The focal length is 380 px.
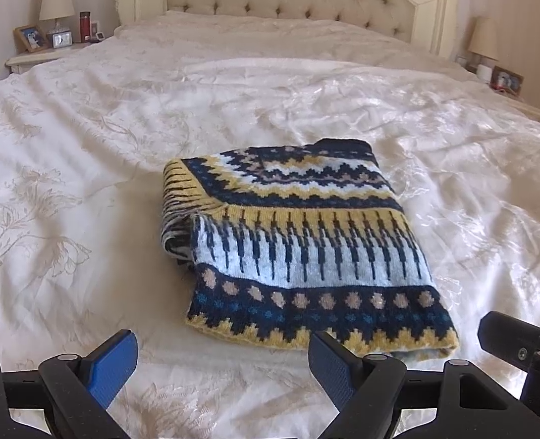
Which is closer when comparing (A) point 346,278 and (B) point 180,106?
(A) point 346,278

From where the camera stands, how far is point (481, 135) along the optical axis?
740 millimetres

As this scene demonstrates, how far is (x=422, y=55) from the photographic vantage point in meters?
1.58

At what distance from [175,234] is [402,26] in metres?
2.04

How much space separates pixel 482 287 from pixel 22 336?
40.2cm

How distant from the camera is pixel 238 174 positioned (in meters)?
0.36

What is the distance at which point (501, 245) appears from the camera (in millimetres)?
377

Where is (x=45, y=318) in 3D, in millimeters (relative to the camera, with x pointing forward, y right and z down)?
(240, -169, 73)

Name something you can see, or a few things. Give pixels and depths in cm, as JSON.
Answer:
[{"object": "cream bedspread", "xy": [1, 198], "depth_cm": 33.8}]

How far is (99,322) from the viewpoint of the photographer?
244 millimetres

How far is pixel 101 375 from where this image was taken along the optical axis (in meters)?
0.09

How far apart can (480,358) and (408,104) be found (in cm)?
74.8

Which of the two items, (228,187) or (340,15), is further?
(340,15)

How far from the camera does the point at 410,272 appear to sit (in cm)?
26.1

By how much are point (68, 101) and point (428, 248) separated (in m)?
0.64

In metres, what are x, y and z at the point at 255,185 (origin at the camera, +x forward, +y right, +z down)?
(0.339, -0.013, -0.031)

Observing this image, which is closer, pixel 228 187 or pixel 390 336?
pixel 390 336

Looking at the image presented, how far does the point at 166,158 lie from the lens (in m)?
0.46
